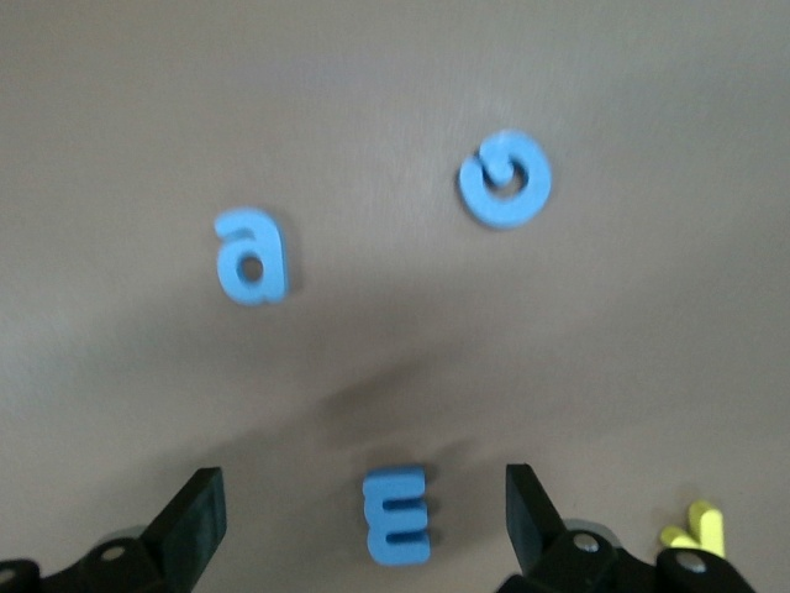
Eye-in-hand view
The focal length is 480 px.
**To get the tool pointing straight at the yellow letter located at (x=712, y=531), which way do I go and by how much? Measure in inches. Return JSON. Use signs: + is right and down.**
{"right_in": 5.3, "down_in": 1.4}

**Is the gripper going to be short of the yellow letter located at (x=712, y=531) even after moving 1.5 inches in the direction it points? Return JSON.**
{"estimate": false}

